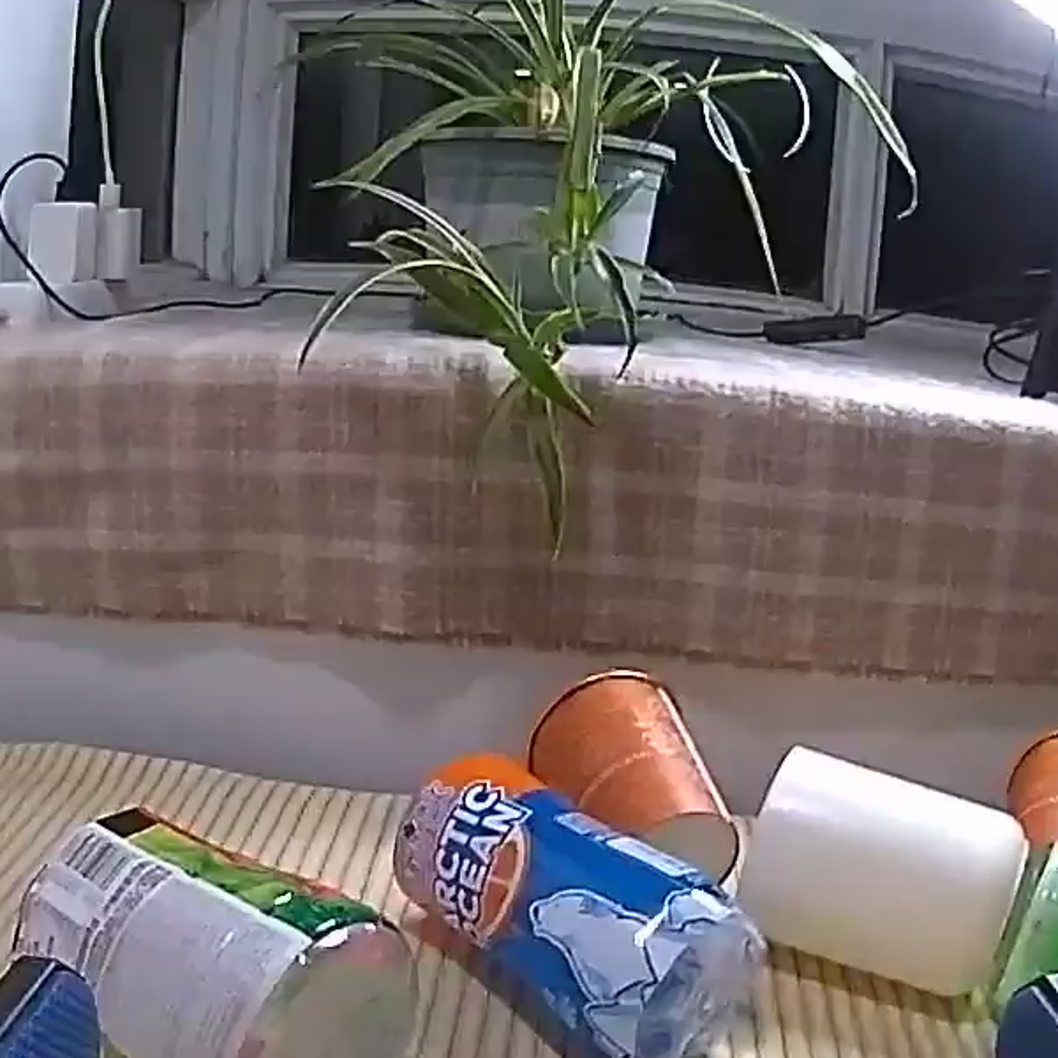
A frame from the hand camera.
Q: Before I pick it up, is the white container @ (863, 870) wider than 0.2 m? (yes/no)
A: No.
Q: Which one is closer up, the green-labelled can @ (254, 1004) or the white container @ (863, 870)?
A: green-labelled can
